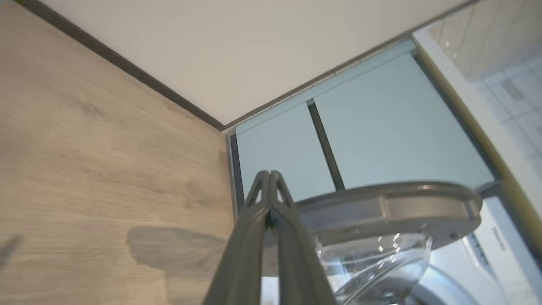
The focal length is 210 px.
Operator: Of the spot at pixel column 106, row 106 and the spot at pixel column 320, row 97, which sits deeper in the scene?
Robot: spot at pixel column 320, row 97
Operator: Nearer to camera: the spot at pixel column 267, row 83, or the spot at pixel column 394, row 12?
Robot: spot at pixel column 394, row 12
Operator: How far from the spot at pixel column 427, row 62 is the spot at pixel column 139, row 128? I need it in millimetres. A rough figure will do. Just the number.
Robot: 1011
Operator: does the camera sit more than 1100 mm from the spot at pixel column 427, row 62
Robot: no
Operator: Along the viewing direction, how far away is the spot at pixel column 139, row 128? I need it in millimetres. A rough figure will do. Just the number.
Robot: 707
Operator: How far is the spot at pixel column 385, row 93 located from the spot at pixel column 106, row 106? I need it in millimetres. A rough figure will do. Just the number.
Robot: 927
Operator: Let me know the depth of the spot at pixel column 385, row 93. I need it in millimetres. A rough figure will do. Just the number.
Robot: 728
